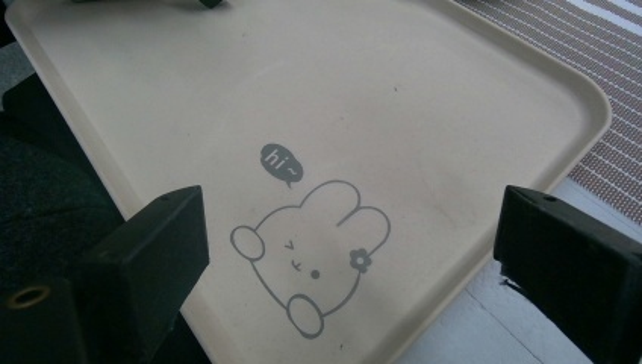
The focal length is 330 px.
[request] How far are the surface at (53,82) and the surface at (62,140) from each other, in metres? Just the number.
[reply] 0.054
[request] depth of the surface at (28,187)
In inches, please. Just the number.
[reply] 7.6
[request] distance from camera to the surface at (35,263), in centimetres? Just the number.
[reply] 16.2
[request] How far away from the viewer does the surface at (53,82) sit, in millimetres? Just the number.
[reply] 225
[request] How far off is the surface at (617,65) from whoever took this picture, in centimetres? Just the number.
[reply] 23.3
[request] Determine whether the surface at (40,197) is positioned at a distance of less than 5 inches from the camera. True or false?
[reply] False.
